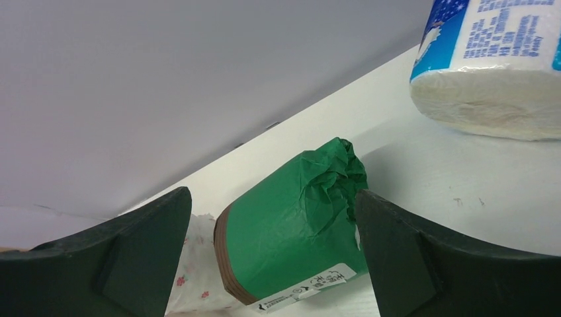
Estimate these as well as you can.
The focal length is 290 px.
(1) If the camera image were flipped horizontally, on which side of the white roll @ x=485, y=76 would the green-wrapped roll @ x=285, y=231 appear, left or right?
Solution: right
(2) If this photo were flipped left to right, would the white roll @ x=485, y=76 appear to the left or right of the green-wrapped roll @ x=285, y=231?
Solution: left
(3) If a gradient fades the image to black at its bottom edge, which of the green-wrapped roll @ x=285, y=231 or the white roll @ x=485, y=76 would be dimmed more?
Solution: the green-wrapped roll
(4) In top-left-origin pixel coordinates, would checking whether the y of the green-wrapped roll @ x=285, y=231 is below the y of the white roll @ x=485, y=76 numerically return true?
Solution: no
